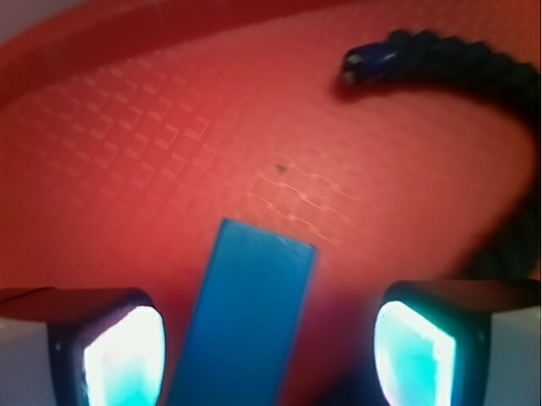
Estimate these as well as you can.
quick q: the surface at (318,175) under 20 centimeters from the cam? yes
What's the depth to the blue block at (245,317)? about 8.0 centimeters
Is the surface at (334,108) at less than 5 centimeters from the camera? no
The surface at (318,175) and the blue block at (245,317): distance? about 5.2 centimeters
